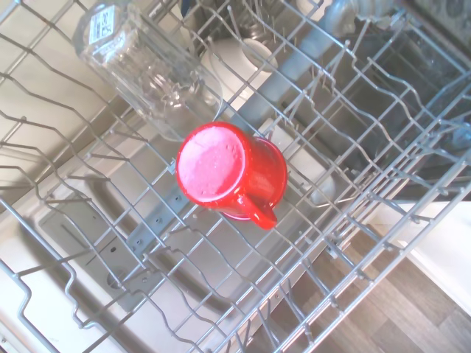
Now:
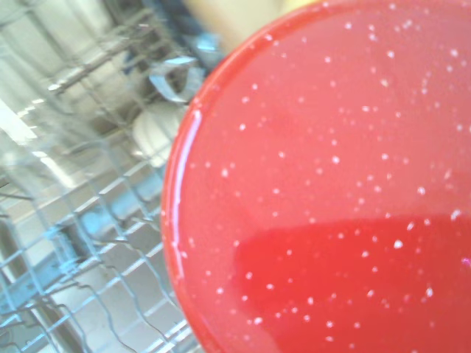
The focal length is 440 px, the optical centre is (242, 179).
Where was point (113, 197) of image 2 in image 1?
hidden
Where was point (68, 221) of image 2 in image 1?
hidden
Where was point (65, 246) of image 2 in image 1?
hidden
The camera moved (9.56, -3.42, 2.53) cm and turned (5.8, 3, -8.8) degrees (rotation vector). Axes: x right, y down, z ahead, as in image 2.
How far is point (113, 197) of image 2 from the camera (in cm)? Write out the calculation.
In image 1: hidden, so can't triangulate
Depth by eye ≈ 47.4 cm
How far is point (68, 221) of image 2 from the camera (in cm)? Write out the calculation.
In image 1: hidden, so can't triangulate
Depth by eye ≈ 47.5 cm
